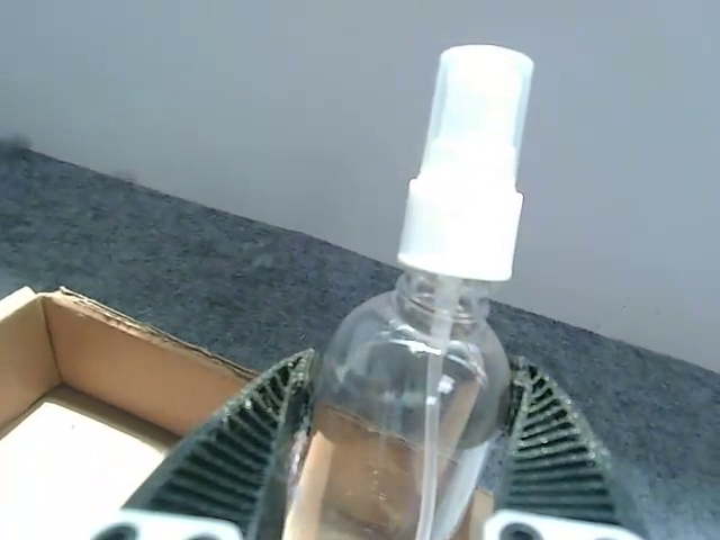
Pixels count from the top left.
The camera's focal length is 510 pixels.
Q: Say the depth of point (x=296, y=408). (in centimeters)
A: 10.8 centimeters
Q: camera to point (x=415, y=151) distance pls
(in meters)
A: 0.247 meters
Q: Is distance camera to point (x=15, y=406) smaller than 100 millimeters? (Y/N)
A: N
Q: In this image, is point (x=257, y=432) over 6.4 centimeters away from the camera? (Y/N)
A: Y
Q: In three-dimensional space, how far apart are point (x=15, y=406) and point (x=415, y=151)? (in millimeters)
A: 188 millimeters
